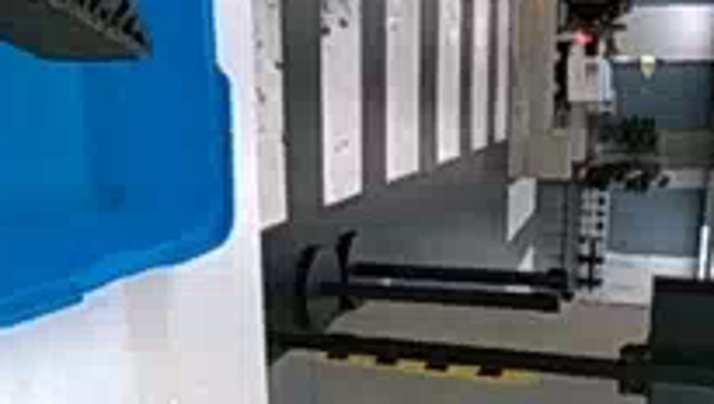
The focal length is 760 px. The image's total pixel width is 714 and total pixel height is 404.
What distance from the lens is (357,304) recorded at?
10.236 feet

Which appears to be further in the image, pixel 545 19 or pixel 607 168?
pixel 607 168

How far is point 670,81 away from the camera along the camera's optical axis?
38.828ft

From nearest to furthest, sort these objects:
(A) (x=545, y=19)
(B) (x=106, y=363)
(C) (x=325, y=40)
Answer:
(B) (x=106, y=363)
(C) (x=325, y=40)
(A) (x=545, y=19)

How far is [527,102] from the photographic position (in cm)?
703.5

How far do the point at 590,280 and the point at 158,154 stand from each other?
41.447 ft

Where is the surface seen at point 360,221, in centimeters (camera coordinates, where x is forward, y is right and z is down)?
(324.6, 2.2, 8.7)

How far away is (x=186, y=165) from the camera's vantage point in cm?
54.0

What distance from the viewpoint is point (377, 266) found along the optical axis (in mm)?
3042

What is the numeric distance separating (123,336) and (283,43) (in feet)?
6.669

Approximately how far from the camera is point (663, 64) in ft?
38.641

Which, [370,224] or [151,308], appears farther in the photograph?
[370,224]

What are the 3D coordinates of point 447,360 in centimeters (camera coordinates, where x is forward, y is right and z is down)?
(181.9, 22.5, 39.1)

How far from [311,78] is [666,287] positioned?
57.62 inches

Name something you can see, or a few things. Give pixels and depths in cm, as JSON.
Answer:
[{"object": "bin", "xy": [71, 165], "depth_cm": 51.9}]

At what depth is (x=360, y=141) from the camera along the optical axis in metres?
3.190

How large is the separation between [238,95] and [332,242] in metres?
2.259

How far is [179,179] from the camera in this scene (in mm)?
542
